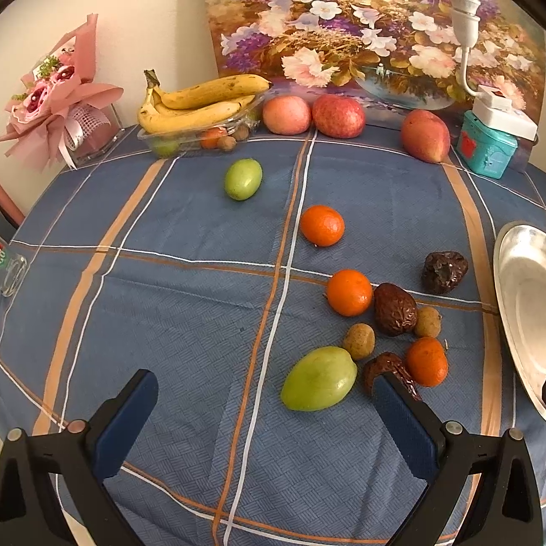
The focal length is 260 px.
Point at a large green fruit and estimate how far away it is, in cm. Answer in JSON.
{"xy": [319, 378], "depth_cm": 14.9}
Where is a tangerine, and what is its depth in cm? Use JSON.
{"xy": [426, 362], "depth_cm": 14.5}
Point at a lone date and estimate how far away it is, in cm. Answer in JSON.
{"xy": [444, 272], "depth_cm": 17.2}
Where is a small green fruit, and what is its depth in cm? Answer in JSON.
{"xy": [243, 179], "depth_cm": 25.1}
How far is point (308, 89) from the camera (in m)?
0.309
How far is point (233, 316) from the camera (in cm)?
21.0
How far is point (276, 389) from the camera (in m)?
0.179
